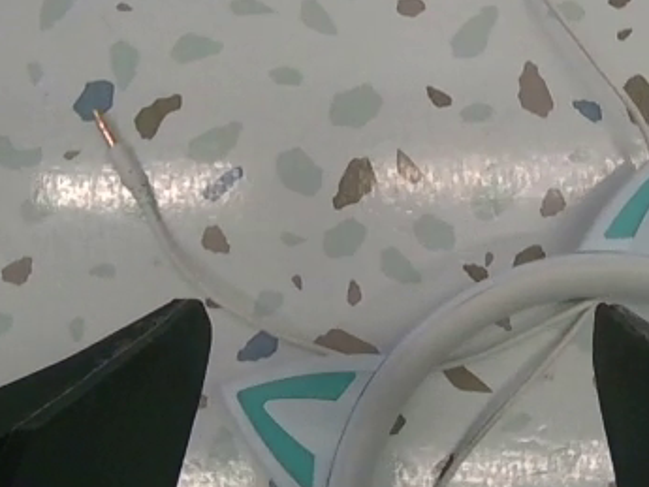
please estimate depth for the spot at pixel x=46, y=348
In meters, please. 0.267
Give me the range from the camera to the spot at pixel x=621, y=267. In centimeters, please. 23.8
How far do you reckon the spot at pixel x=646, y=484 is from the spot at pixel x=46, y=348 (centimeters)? 21.2
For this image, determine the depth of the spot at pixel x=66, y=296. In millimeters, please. 267
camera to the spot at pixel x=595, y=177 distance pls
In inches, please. 10.1
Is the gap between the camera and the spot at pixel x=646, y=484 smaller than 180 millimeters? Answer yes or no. Yes.
